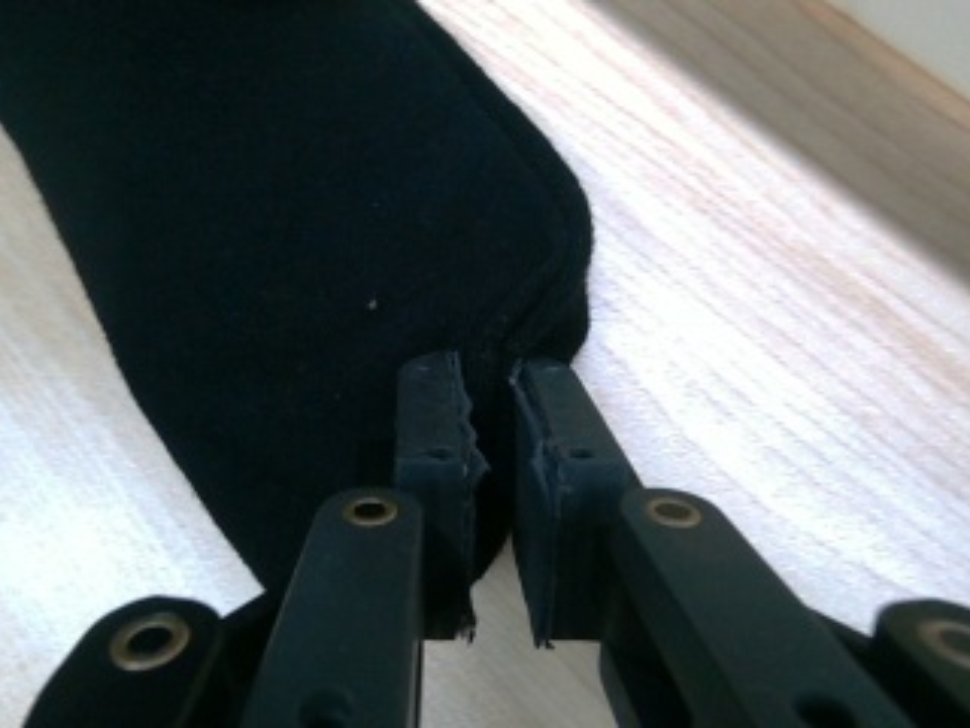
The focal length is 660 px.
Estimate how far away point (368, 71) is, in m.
0.12
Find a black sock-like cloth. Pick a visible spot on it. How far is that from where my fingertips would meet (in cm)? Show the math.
Where the fingertips would meet: at (475, 401), depth ≈ 11.2 cm
Black sock-like cloth: at (319, 210), depth ≈ 11.5 cm
Ahead = object depth - fingertip depth = 11.5 - 11.2 = 0.3 cm
Right of the fingertips ≈ -2.7 cm
Down from the fingertips ≈ -3.3 cm
Straight-line distance = √(ahead² + right² + down²) = √(0.3² + (-2.7)² + (-3.3)²) = 4.3 cm
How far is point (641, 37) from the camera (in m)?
0.12
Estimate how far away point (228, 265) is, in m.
0.12
